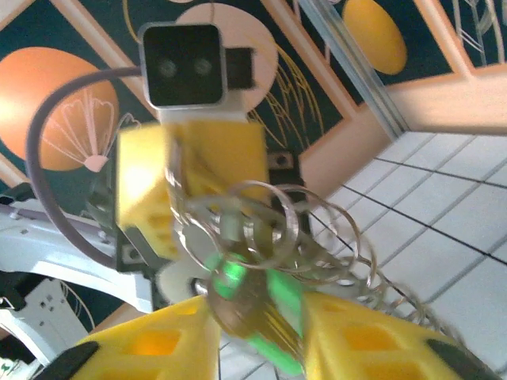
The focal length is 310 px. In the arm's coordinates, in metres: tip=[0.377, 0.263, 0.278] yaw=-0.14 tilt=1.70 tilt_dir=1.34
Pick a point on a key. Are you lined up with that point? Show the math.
Key: pixel (277, 321)
Going straight down, the gripper lands at: (260, 308)
Error right in the image ≈ 0.004 m
Error up in the image ≈ -0.007 m
Image right, in the arm's axes = (cos(yaw), sin(yaw)) = (cos(-0.14), sin(-0.14)) = (0.990, -0.140)
Image up, in the arm's axes = (-sin(yaw), cos(yaw)) = (0.140, 0.990)
Move = error right × image right + error up × image up = 0.004 × (0.990, -0.140) + (-0.007) × (0.140, 0.990) = (0.003, -0.007) m
Goal = tip + move = (0.377, 0.263) + (0.003, -0.007) = (0.380, 0.256) m
Distance to move = √(0.003² + (-0.007)²) = 0.008 m
Lined up (within 0.02 m)? 0.008 < 0.02, so yes
